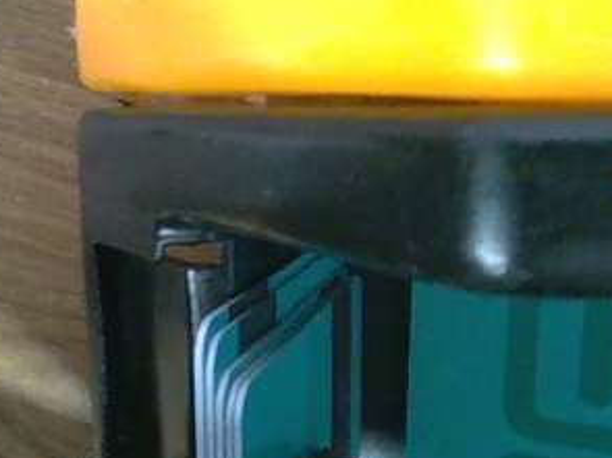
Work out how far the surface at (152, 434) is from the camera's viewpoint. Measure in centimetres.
Close to 8.3 centimetres.
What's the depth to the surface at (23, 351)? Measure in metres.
Its depth is about 0.132 metres.
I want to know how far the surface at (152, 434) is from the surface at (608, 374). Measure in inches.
Somewhere around 2.3 inches.
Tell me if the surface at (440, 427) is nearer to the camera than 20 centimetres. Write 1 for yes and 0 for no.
1
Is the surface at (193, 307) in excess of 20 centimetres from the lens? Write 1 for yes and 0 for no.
0
